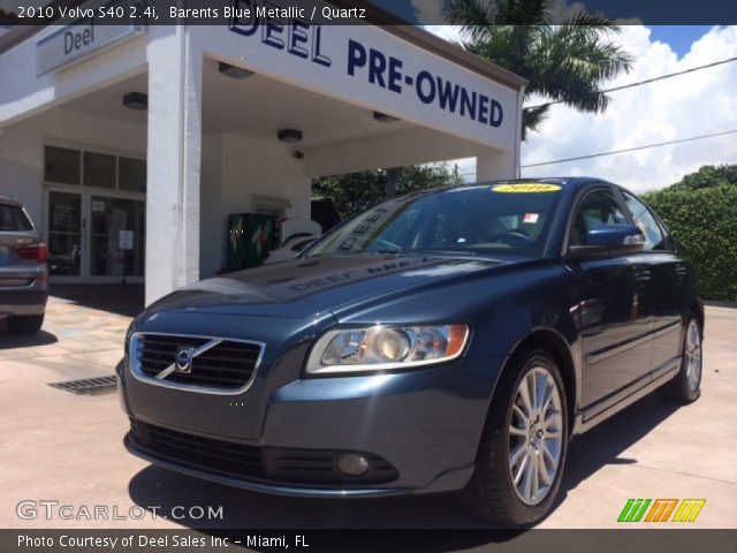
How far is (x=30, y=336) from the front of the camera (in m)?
7.68

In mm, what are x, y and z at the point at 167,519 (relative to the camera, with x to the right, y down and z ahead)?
(-890, 1074, 2961)

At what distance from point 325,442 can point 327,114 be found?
1089cm

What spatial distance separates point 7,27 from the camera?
1283 centimetres

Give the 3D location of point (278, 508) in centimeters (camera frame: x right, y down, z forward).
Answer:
(-41, 106, 306)

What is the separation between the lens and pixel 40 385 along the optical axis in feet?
18.4

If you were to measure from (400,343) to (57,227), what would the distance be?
12.5 metres

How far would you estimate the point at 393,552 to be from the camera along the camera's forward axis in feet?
8.70

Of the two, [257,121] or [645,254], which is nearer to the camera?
[645,254]

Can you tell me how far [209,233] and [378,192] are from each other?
12.6 metres

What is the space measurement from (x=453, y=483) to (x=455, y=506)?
2.01 ft

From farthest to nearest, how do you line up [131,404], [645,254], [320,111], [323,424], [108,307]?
[320,111], [108,307], [645,254], [131,404], [323,424]

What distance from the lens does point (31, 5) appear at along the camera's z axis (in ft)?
37.3

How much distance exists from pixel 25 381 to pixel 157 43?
3.76 m

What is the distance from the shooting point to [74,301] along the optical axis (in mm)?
10766

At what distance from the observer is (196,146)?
23.0 ft

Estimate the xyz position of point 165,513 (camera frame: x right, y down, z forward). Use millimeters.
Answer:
(-919, 1070, 3023)

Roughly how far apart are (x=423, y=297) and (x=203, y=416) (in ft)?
3.22

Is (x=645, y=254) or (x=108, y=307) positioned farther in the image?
(x=108, y=307)

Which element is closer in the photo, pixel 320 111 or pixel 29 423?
pixel 29 423

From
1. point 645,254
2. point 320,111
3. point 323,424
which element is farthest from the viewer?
point 320,111

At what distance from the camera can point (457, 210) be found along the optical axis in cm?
398

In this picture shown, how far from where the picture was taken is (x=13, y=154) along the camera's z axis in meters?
12.2
